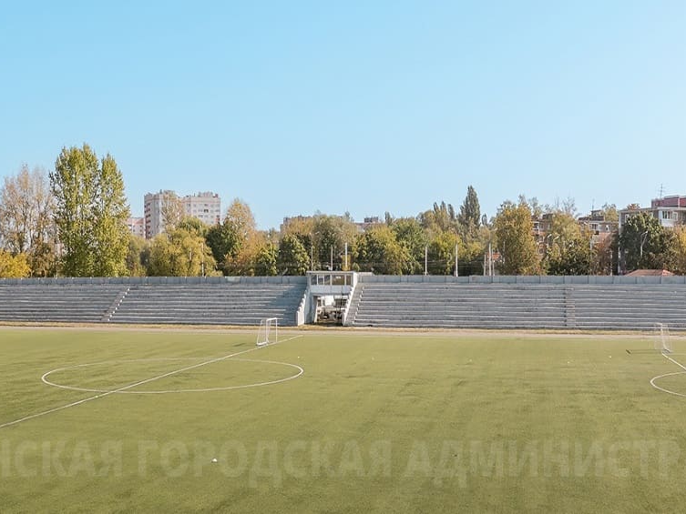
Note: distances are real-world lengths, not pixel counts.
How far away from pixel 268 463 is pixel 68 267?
64479mm

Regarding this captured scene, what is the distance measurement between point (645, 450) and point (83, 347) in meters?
29.1

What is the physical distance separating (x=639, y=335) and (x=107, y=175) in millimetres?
55883

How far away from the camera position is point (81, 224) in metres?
71.4

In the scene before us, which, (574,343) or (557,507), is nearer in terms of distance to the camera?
(557,507)

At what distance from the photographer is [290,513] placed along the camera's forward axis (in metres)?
10.4

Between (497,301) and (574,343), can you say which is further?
(497,301)

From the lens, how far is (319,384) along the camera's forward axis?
22.4 metres

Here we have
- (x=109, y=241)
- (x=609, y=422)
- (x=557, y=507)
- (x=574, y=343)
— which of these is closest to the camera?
(x=557, y=507)

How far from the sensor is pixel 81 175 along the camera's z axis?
235 feet

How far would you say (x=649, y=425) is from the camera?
52.8ft

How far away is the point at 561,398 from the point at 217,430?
32.9 ft

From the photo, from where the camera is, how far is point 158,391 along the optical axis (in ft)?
69.2

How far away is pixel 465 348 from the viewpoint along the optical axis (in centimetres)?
3364

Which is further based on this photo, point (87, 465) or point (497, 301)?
point (497, 301)

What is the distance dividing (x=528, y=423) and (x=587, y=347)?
63.2 feet

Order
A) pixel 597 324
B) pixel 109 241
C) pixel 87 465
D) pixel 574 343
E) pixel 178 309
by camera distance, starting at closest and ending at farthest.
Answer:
pixel 87 465, pixel 574 343, pixel 597 324, pixel 178 309, pixel 109 241

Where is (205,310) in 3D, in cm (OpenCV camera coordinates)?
(-1090, 427, 5392)

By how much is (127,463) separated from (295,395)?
25.3ft

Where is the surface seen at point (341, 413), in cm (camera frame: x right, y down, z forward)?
(-4, 407, 1755)

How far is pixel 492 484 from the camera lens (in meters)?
11.6

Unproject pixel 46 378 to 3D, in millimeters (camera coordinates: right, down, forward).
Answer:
(-10345, 4272, 23892)

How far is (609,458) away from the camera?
1310 centimetres
